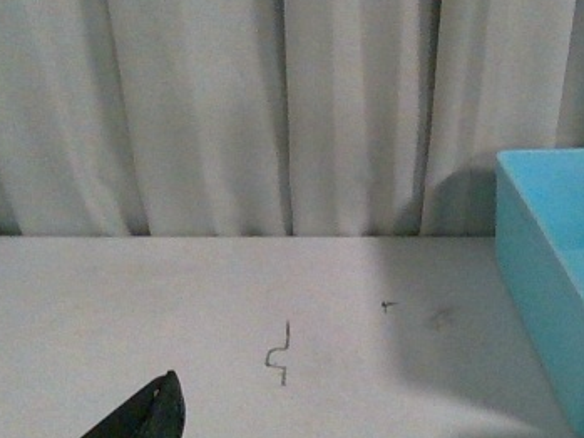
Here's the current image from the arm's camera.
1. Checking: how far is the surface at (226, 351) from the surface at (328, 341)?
Just about 8 centimetres.
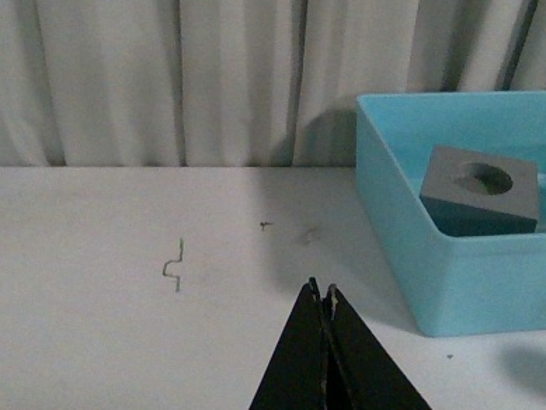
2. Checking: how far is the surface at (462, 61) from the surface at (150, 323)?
Just about 41 centimetres.
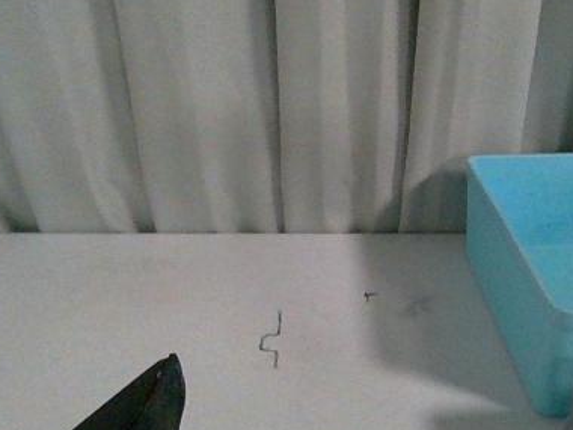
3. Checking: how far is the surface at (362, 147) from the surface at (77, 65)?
Just about 27 centimetres.
